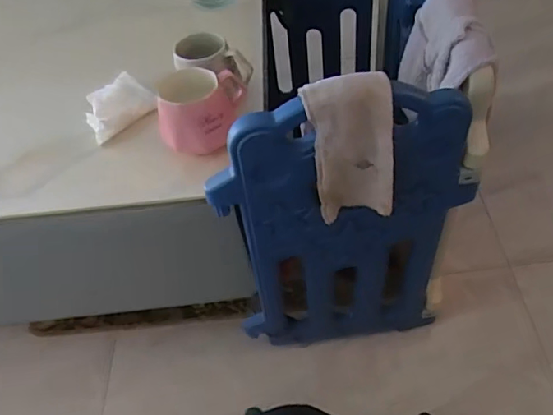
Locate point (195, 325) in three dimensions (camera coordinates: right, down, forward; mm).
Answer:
(-157, 230, 1031)

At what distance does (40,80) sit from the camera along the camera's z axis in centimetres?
90.7

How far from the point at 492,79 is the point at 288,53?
746 mm

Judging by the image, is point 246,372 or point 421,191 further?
point 246,372

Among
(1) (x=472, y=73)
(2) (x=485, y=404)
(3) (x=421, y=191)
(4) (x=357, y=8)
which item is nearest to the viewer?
(1) (x=472, y=73)

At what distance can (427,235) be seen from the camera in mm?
722

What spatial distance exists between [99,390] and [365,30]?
933 millimetres

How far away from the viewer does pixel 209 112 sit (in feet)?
2.12

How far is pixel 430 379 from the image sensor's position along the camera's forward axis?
88.7cm

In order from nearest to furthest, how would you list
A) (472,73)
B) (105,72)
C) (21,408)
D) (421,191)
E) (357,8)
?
(472,73), (421,191), (105,72), (21,408), (357,8)

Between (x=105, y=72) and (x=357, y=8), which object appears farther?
(x=357, y=8)

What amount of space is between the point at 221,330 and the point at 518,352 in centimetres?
54.8

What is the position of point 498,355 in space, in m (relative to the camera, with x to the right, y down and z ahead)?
(0.384, 0.256, 0.865)

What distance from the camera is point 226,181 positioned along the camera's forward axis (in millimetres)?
602

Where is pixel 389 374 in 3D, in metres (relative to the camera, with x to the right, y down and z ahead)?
(0.202, 0.296, 0.908)

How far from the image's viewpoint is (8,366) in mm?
1040

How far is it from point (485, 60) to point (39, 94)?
72.3 centimetres

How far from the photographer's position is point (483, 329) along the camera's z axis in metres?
0.91

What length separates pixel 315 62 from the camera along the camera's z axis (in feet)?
4.12

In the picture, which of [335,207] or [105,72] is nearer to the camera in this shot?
[335,207]

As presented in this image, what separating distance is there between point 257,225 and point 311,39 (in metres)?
0.71

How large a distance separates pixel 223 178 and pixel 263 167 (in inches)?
2.17

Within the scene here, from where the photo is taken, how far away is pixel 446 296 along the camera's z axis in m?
0.98
